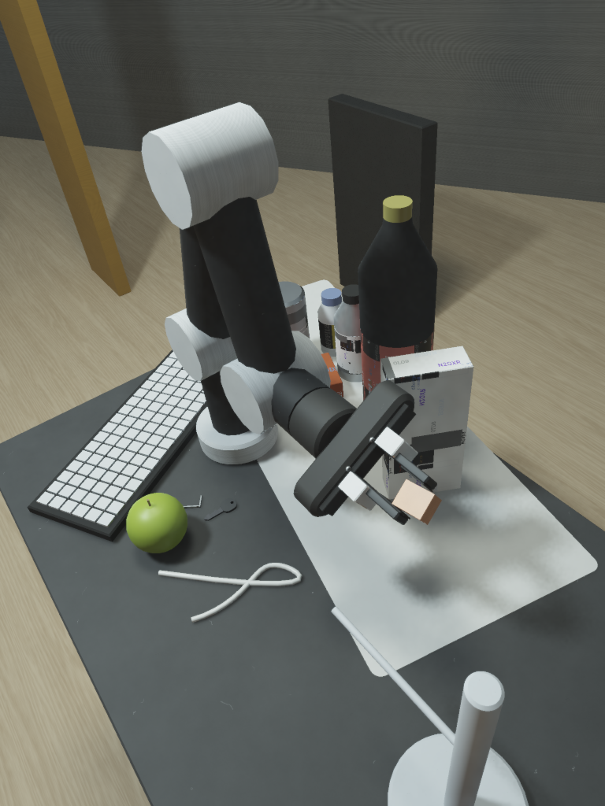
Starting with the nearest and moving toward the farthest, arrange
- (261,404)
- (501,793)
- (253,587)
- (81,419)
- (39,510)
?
(501,793)
(261,404)
(253,587)
(39,510)
(81,419)

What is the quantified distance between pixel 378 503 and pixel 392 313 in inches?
9.41

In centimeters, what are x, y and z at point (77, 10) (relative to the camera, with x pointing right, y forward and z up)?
(-121.1, 338.0, 211.4)

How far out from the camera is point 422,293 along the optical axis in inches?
26.77

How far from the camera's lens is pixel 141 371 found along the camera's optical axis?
219.2 cm

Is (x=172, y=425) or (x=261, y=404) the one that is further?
(x=172, y=425)

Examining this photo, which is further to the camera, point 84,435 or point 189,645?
point 84,435

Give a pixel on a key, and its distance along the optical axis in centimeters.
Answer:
(224,508), 76.6 centimeters

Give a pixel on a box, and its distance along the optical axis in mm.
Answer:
(435, 416), 671 mm

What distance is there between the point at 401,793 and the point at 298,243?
2.47 metres

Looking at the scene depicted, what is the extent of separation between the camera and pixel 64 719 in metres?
1.33

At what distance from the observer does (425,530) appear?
0.72 metres

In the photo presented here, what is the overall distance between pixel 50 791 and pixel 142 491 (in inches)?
32.94

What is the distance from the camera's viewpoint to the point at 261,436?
2.651 ft

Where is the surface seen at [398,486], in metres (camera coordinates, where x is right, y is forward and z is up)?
(0.113, 0.741, -0.099)

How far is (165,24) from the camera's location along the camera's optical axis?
3191 millimetres

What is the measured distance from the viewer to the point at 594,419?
1.81 m

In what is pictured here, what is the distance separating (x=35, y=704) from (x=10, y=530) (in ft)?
1.72

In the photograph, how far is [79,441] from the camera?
886 mm
